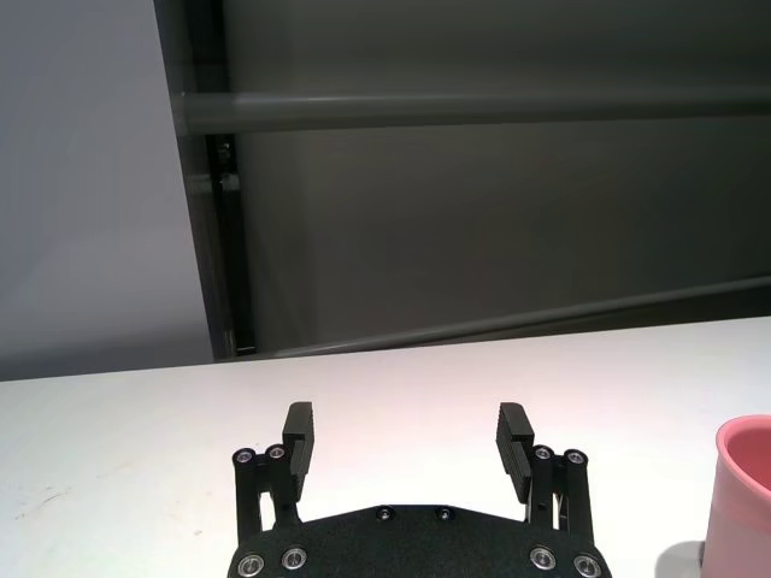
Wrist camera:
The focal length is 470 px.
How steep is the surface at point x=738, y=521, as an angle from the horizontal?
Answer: ~84°
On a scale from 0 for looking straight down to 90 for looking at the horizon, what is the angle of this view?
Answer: ~71°
